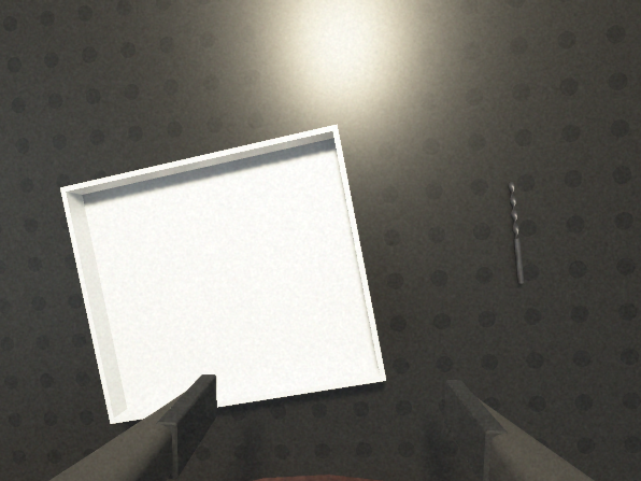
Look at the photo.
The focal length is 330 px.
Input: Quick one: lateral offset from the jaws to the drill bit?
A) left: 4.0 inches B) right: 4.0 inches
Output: B) right: 4.0 inches
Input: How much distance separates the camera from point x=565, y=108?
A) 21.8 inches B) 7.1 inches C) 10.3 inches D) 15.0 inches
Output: B) 7.1 inches
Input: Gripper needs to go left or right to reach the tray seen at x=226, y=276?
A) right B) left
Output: B) left
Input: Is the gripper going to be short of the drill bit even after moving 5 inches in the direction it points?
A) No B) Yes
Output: A) No
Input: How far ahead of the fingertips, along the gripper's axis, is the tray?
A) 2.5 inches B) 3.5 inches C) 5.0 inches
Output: A) 2.5 inches
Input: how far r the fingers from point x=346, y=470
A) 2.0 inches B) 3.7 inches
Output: B) 3.7 inches
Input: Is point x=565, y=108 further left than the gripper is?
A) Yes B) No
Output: B) No
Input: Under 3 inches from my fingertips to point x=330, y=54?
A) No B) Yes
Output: A) No
